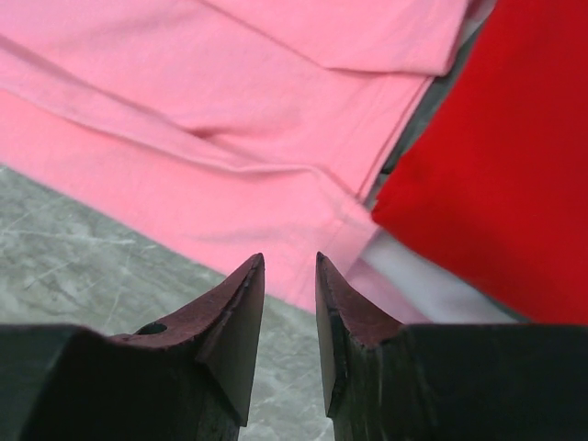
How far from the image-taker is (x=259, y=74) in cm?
22.5

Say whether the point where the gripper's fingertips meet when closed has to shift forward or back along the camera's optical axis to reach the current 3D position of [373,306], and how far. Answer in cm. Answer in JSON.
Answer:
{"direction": "back", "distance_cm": 5.7}

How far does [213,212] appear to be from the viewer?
0.239 meters

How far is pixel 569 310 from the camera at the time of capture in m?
0.151

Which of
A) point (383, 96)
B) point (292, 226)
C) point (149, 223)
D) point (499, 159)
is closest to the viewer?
point (499, 159)

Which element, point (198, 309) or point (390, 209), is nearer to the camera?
point (198, 309)

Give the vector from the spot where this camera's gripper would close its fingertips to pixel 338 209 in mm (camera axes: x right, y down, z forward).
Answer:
(25, -23, 41)

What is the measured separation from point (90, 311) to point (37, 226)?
6.9cm

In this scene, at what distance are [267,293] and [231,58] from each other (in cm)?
15.2

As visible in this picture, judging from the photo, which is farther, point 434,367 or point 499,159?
point 499,159

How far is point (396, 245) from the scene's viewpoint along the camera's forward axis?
0.195m

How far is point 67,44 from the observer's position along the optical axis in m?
0.227

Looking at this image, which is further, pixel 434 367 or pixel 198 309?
pixel 198 309

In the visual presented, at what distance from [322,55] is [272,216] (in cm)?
10.4

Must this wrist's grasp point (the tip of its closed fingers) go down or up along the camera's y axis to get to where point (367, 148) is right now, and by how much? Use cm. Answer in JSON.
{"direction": "up", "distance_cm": 5.5}

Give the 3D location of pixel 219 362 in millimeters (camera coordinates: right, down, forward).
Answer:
(-17, 29, 72)

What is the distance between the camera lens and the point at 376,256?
199 mm

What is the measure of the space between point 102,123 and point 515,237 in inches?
9.56

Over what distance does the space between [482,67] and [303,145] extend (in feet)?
0.365

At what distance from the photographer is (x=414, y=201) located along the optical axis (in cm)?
15.6

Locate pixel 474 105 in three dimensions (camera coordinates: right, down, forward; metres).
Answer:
(0.070, -0.046, 0.145)

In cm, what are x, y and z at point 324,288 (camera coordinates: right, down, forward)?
(0.7, 2.0, 10.6)

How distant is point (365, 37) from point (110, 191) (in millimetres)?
191

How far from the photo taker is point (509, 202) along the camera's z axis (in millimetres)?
144

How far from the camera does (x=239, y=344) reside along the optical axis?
0.093m

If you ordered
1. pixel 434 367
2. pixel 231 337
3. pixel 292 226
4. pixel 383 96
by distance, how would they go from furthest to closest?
pixel 292 226 > pixel 383 96 > pixel 231 337 > pixel 434 367

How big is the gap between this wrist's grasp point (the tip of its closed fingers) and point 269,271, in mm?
94
